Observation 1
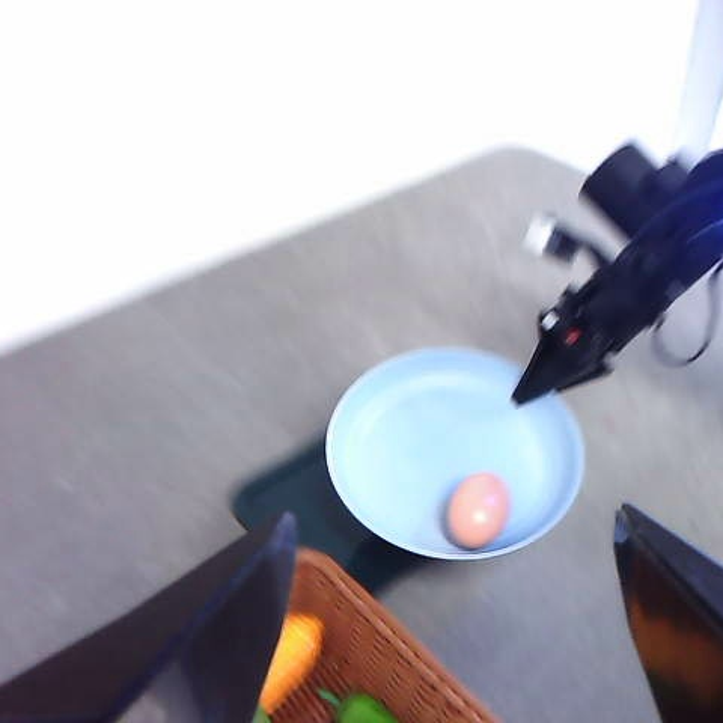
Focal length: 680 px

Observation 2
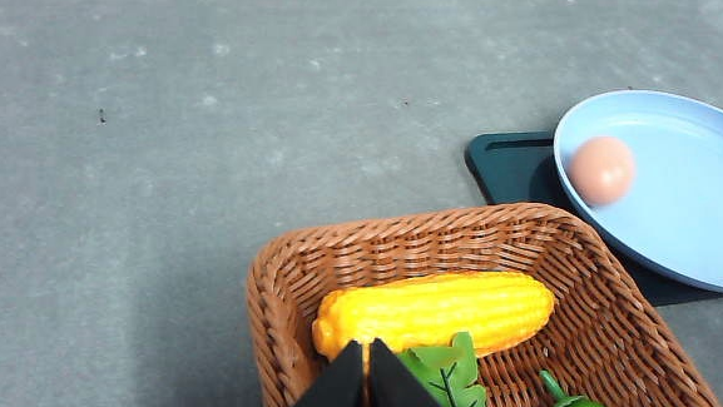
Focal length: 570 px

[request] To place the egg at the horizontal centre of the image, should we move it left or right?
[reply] Left
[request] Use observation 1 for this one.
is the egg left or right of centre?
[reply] Right
